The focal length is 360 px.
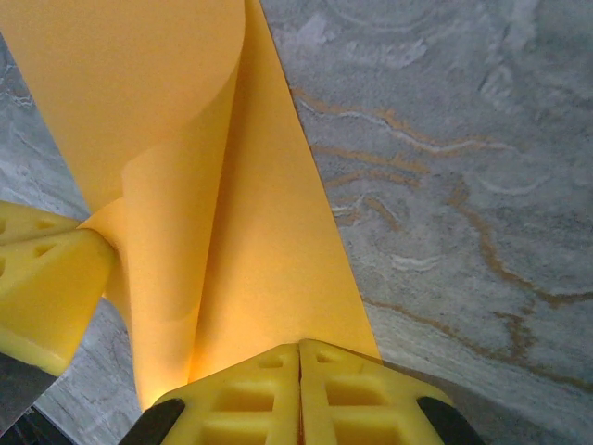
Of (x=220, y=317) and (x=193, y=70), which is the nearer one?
(x=193, y=70)

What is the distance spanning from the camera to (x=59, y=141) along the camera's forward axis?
0.131 m

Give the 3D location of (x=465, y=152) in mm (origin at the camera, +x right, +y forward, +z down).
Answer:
(26, 56, -11)

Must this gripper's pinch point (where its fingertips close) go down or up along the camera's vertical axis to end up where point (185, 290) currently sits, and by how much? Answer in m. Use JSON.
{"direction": "up", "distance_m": 0.018}

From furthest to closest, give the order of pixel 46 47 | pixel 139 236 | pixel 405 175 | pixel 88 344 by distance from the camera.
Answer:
pixel 88 344 → pixel 46 47 → pixel 139 236 → pixel 405 175

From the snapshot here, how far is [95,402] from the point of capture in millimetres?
227

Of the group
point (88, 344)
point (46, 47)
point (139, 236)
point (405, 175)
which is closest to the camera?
point (405, 175)

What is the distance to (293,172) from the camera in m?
0.074

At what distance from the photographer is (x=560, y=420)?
0.202 feet

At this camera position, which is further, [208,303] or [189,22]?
[208,303]

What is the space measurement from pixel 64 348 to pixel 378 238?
0.313 ft

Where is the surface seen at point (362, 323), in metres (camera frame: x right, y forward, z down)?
(0.014, 0.079, 0.022)

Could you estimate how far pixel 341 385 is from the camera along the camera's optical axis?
7.1 centimetres

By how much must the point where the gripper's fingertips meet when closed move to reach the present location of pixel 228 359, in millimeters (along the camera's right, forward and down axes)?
(-22, 17, 6)

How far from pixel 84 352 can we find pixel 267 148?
19.4 cm

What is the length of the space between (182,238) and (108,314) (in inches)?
4.16

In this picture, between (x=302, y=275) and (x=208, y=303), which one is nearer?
(x=302, y=275)

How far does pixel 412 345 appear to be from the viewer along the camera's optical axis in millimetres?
74

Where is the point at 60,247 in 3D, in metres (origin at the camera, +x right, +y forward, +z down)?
(-0.067, 0.102, 0.007)

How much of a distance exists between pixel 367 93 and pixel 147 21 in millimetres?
57

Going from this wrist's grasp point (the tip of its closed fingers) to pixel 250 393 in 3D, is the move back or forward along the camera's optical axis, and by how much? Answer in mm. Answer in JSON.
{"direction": "back", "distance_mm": 21}

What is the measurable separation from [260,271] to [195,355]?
52mm

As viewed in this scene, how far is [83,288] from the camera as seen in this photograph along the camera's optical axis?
107 millimetres

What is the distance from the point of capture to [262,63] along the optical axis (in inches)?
2.75

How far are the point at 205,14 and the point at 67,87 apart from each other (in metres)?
0.069

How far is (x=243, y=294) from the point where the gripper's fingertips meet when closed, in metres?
0.023

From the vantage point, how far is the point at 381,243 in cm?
7.0
